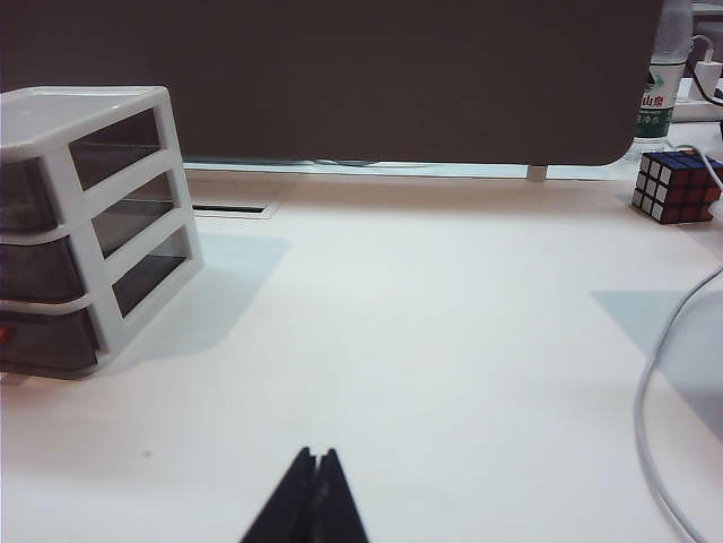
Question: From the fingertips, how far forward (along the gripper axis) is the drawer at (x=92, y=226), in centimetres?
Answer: 22.7

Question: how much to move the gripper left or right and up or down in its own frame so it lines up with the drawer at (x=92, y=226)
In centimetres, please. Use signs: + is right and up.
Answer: [-17.0, -6.6]

